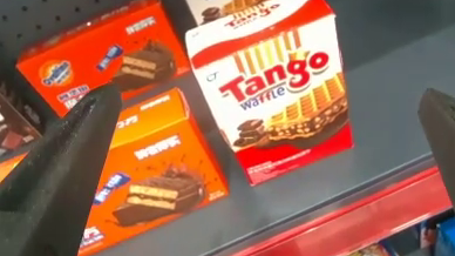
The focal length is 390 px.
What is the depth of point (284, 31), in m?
0.25
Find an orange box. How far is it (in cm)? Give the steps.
Position in the image: (123, 49)
Edge pixels: (39, 91), (172, 30)
Apparent size = sqrt((172 - 39)**2 + (91 - 30)**2) = 146 px
Physical size ~ 17.2 cm
Depth = focal length * physical size / apparent size = 390 * 17.2 / 146 = 45.9 cm
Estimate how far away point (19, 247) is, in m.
0.07
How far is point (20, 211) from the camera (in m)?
0.08
